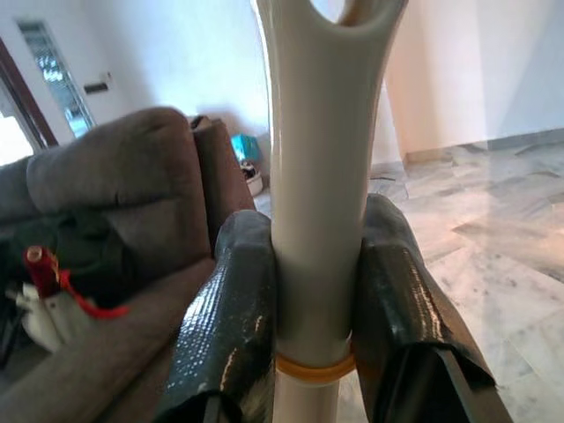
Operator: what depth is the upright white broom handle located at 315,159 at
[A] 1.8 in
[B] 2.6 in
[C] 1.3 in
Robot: [B]
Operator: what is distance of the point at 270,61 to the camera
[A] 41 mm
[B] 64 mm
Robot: [B]
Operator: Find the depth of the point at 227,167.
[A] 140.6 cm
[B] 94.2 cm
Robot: [B]
